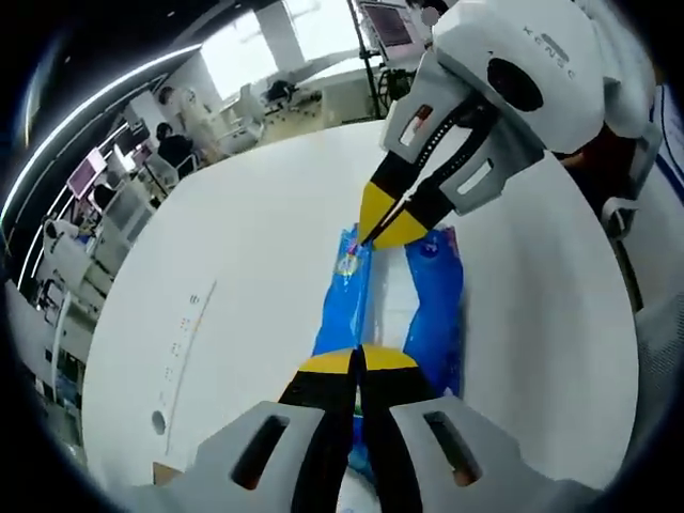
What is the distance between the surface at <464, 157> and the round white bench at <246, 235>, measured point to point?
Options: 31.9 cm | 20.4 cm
31.9 cm
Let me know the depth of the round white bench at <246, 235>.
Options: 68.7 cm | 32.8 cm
32.8 cm
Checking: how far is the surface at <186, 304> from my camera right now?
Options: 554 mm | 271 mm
271 mm
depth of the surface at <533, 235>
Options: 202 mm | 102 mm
202 mm
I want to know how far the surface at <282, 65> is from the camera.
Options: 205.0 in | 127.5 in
127.5 in
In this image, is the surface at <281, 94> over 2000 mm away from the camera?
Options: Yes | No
Yes
